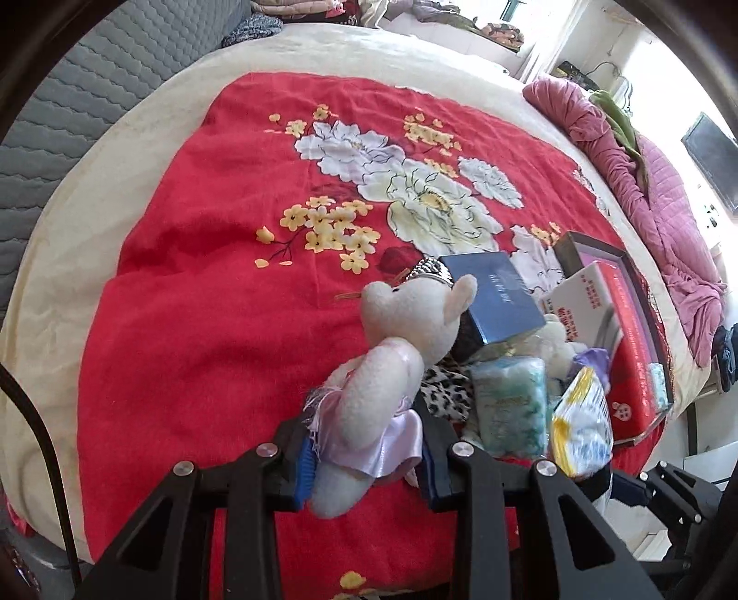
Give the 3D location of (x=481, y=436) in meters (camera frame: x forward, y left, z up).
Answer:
(0.194, -0.089, -0.088)

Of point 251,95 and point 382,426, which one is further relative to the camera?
point 251,95

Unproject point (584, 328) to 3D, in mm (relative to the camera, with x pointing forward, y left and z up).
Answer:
(220, -215, -6)

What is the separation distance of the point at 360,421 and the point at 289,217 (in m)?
0.227

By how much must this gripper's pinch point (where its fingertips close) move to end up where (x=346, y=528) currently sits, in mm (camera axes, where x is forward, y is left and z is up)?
(24, 13, -103)

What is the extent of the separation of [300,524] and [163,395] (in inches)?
5.04

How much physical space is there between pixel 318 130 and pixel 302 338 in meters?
0.306

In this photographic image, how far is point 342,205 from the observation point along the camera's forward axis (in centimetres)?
26.9

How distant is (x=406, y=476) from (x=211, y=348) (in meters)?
0.162

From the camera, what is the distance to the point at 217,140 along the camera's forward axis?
10.32 inches

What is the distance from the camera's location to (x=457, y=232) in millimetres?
289

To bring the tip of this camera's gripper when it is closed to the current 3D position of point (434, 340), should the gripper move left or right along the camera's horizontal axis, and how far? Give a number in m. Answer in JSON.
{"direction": "right", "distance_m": 0.025}

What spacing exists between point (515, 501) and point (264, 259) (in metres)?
0.238

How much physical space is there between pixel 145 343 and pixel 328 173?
26.1cm

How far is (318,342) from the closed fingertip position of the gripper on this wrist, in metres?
0.084

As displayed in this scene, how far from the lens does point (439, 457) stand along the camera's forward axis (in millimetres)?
75

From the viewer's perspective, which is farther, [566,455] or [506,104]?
[506,104]

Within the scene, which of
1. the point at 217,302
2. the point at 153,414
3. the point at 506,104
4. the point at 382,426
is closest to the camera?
the point at 382,426

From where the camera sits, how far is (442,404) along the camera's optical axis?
0.169 m

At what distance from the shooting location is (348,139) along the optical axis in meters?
0.329

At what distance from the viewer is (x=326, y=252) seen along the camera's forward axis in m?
0.242

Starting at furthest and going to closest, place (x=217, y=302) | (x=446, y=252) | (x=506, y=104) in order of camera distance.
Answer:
(x=506, y=104) → (x=446, y=252) → (x=217, y=302)

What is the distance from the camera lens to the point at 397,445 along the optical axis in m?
0.079

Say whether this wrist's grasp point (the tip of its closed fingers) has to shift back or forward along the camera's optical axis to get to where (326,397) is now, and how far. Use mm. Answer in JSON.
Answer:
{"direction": "back", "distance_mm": 35}

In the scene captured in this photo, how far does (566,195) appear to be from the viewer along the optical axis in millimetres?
413

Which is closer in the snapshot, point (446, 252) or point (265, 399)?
point (265, 399)

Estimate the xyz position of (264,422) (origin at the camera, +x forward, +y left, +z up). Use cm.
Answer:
(17.5, 6.8, -6.7)
